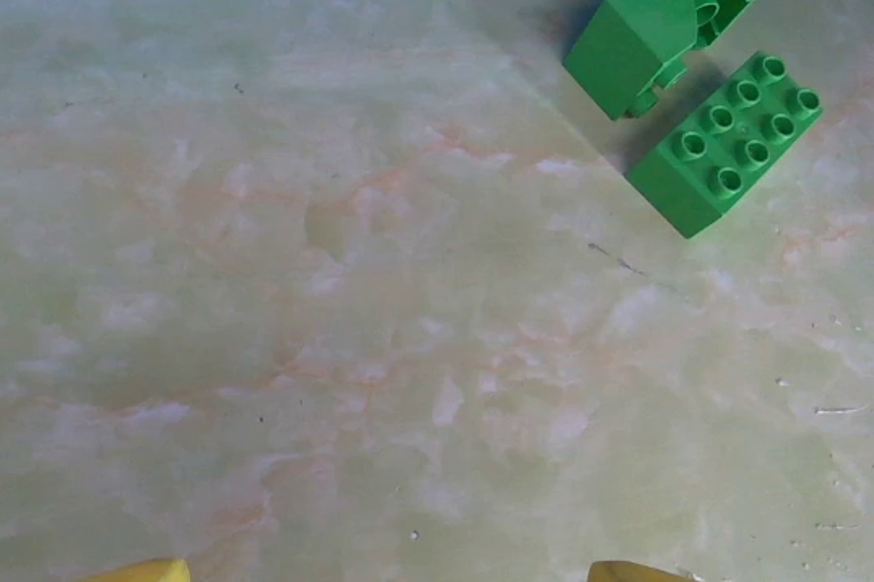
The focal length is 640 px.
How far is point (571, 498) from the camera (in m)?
0.19
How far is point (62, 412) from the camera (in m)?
0.17
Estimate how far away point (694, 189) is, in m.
0.20
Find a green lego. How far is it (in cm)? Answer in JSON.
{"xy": [710, 160], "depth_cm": 20.6}
